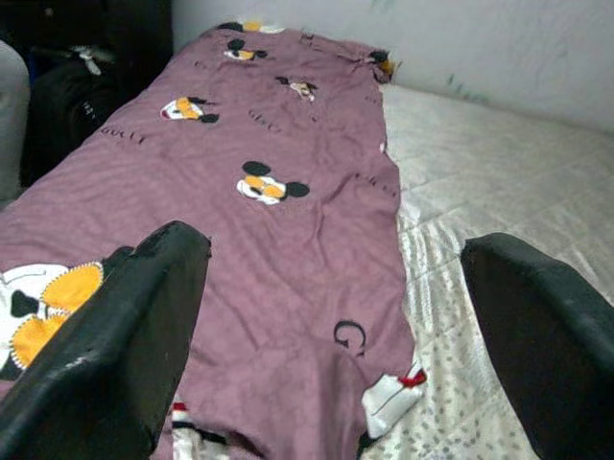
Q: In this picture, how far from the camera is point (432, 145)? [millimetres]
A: 1041 millimetres
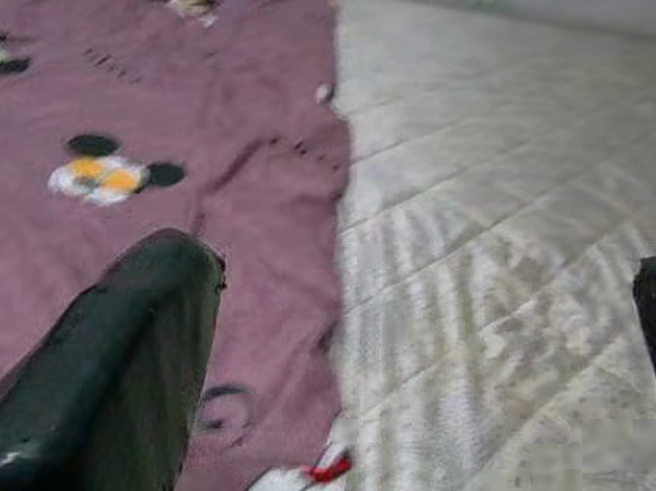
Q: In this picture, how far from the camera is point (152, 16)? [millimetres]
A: 1018 millimetres
